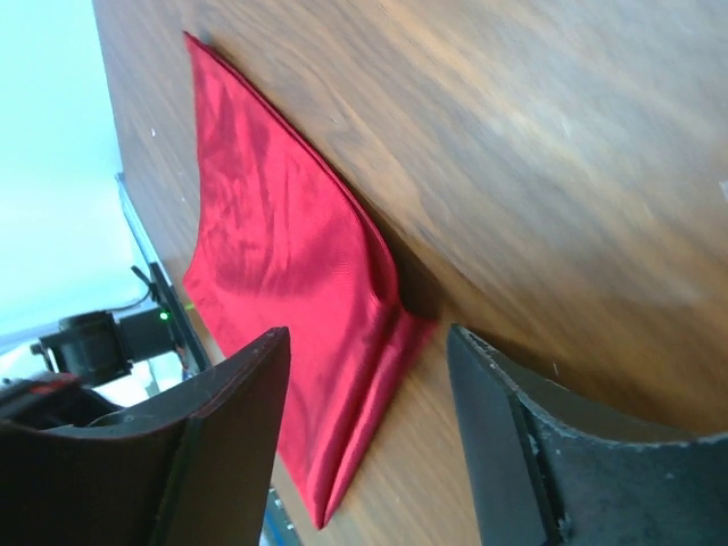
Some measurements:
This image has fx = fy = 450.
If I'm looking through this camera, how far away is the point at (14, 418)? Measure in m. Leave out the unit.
0.209
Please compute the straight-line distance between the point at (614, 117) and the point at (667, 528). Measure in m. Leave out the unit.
0.078
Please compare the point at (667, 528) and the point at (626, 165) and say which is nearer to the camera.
point at (667, 528)
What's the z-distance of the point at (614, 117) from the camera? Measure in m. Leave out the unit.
0.092
